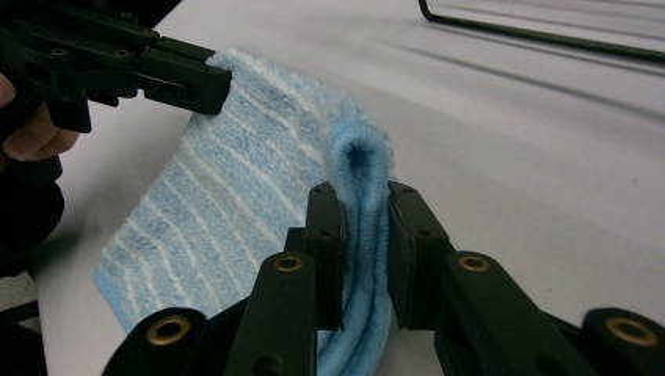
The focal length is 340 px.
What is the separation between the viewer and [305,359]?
0.154ft

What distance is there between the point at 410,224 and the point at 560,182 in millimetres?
91

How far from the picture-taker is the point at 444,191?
15.2 centimetres

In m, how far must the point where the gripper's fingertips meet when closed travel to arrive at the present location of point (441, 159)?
0.067

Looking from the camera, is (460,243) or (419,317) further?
(460,243)

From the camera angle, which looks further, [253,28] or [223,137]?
[253,28]

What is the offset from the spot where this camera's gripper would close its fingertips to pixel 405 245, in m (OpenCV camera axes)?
(0.008, 0.007, -0.035)

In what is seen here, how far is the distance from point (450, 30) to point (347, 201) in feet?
0.514

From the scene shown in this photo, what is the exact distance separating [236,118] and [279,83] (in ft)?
0.129

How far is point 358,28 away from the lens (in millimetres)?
236

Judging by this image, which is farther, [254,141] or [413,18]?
[413,18]

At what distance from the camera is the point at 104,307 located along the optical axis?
0.207m

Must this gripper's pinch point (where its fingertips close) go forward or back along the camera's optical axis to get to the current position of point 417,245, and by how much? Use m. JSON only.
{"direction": "back", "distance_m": 0.039}

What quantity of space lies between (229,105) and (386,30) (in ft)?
0.388

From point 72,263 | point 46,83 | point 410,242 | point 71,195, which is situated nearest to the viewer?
point 410,242

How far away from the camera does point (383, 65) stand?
0.684 ft

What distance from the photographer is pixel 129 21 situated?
18.3cm

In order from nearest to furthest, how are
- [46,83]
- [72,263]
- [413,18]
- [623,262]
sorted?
[623,262]
[46,83]
[413,18]
[72,263]

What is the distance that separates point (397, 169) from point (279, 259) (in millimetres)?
109

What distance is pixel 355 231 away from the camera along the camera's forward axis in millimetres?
95

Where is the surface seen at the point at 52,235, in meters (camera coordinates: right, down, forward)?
(-0.227, 0.039, 0.274)

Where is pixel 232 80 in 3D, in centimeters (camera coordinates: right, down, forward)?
(-4.9, -5.3, 17.0)

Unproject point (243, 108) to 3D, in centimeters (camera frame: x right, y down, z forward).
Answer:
(-4.3, -3.9, 16.6)

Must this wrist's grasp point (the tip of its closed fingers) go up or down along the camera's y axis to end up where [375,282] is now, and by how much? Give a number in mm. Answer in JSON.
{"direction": "down", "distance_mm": 20}

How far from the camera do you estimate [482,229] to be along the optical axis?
0.137 m

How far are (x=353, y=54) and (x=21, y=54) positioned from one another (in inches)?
6.65

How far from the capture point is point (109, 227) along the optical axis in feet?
0.805
